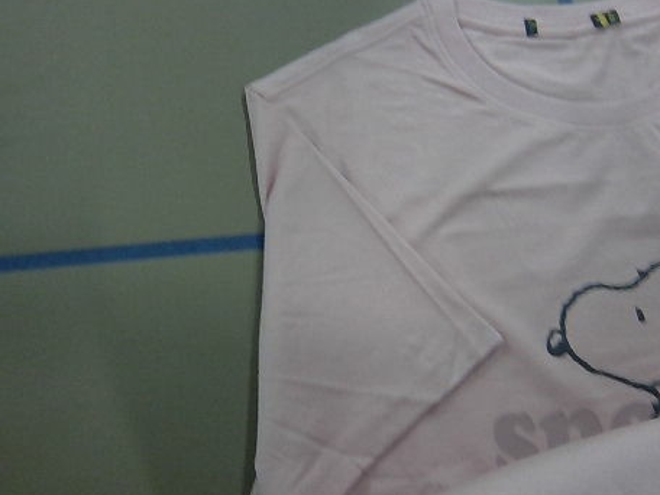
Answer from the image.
quick q: the spot at 455,225 under 70 cm from the cam? (Y/N) -> Y.
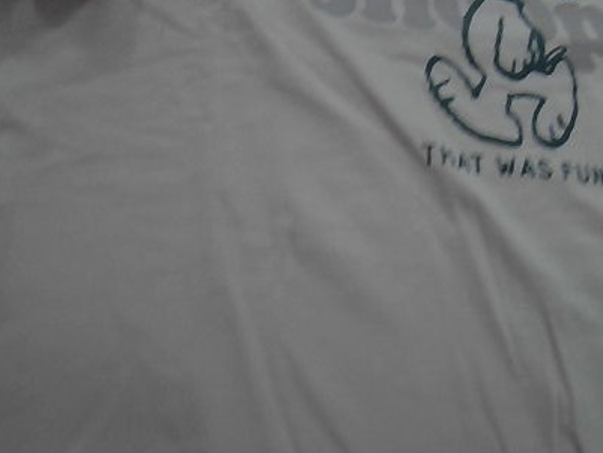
quick q: the spot at 122,74 under 67 cm from the cam? (Y/N) -> Y.
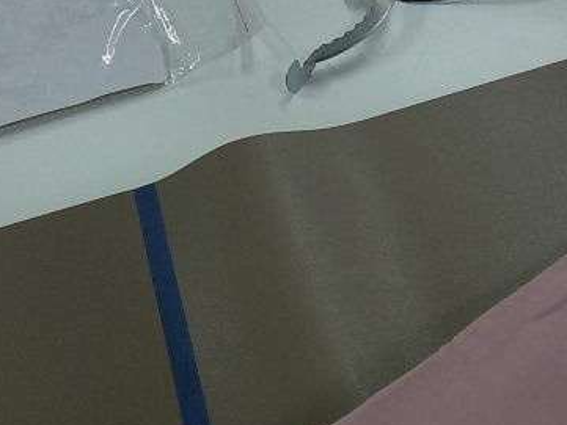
quick q: the spot at 289,119 under 73 cm from the cam? (Y/N) -> Y.
